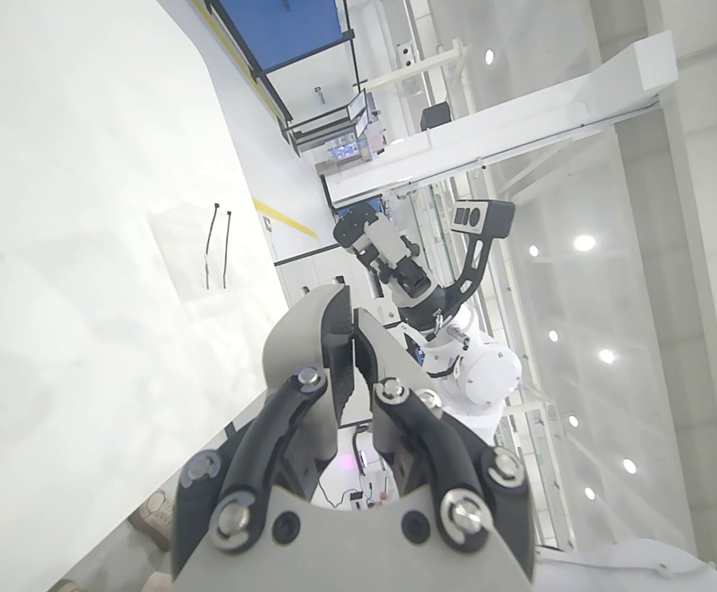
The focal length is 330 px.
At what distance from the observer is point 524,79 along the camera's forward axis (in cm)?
326.1

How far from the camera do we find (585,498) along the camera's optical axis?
12.396 feet

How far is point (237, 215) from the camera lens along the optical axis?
0.502 m

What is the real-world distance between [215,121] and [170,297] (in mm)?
368

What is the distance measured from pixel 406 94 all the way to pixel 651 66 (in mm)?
2802

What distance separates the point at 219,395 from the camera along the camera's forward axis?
32.7cm

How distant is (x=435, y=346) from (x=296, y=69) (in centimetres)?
325.6

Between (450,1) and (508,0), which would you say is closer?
(508,0)

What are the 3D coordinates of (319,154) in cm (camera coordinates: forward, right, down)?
(392.6, -48.9, -175.6)

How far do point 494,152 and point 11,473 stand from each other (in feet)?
11.646

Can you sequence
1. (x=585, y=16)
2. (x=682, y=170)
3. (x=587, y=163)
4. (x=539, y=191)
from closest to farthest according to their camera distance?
(x=682, y=170) < (x=585, y=16) < (x=587, y=163) < (x=539, y=191)

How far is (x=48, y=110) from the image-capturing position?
8.95 inches

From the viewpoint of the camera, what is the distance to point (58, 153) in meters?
0.226

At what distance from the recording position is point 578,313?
3.392 meters

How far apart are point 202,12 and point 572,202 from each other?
3496 mm

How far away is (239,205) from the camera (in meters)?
0.520

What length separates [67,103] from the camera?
24.7cm

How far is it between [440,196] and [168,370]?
4.821 metres

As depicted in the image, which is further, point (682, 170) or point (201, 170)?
point (682, 170)

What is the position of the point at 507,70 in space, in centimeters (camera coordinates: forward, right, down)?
(345.6, 160.2, -242.8)

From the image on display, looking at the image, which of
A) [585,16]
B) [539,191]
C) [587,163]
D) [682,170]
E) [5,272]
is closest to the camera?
[5,272]

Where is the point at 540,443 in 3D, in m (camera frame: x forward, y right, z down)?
(4.288, 2.524, 2.050)

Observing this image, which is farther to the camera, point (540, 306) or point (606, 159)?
point (540, 306)
